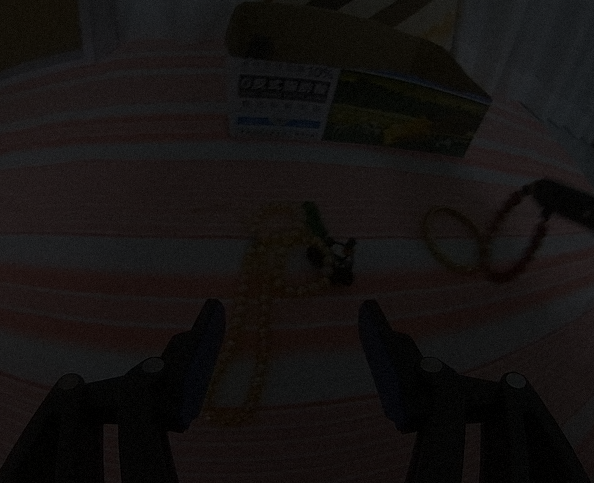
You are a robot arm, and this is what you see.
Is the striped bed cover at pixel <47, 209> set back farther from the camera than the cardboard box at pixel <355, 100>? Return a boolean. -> False
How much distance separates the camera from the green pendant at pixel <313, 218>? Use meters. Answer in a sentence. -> The green pendant at pixel <313, 218> sits about 0.211 m away.
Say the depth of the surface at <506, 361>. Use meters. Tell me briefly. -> Roughly 0.168 m from the viewpoint.
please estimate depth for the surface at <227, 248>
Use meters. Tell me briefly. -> Estimated at 0.190 m.
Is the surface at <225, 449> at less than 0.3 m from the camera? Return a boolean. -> True
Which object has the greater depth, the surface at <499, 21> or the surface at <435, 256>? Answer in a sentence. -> The surface at <499, 21> sits farther back.
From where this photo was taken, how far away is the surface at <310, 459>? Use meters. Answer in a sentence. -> I'd say 0.122 m.
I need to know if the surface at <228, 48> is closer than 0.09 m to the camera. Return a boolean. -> False
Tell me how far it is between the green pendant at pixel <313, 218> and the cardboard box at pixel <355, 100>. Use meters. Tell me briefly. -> approx 0.119 m
